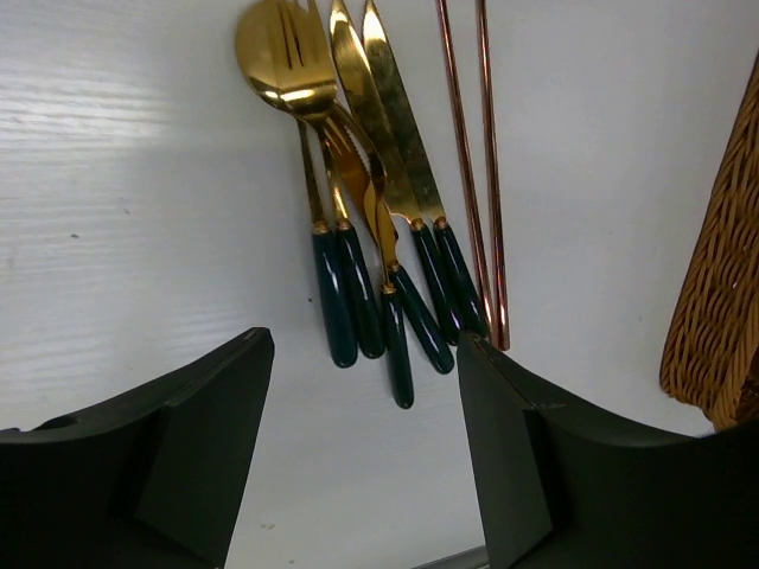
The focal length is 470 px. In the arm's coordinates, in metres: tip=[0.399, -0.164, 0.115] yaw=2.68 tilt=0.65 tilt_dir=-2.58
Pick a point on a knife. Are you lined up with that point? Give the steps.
Knife: pixel (377, 50)
Where the gripper would land if it went straight down: (294, 258)
Error right in the picture ≈ 0.043 m
Error up in the picture ≈ 0.098 m
Picture right, in the arm's axes = (cos(yaw), sin(yaw)) = (cos(2.68), sin(2.68)) = (-0.895, 0.445)
Picture up, in the arm's axes = (-sin(yaw), cos(yaw)) = (-0.445, -0.895)
Move = error right × picture right + error up × picture up = 0.043 × (-0.895, 0.445) + 0.098 × (-0.445, -0.895) = (-0.082, -0.069) m
Goal = tip + move = (0.399, -0.164) + (-0.082, -0.069) = (0.317, -0.233) m
Distance to move = √((-0.082)² + (-0.069)²) = 0.107 m
Lined up (within 0.02 m)? 0.107 ≥ 0.02, so no
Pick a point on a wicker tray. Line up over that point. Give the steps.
Wicker tray: pixel (709, 373)
Where the gripper would land if it went straight down: (294, 258)
Error right in the picture ≈ 0.292 m
Error up in the picture ≈ -0.105 m
Picture right, in the arm's axes = (cos(yaw), sin(yaw)) = (cos(2.68), sin(2.68)) = (-0.895, 0.445)
Picture up, in the arm's axes = (-sin(yaw), cos(yaw)) = (-0.445, -0.895)
Move = error right × picture right + error up × picture up = 0.292 × (-0.895, 0.445) + (-0.105) × (-0.445, -0.895) = (-0.215, 0.224) m
Goal = tip + move = (0.399, -0.164) + (-0.215, 0.224) = (0.184, 0.060) m
Distance to move = √((-0.215)² + 0.224²) = 0.310 m
Lined up to begin with (within 0.02 m)? 0.310 ≥ 0.02, so no
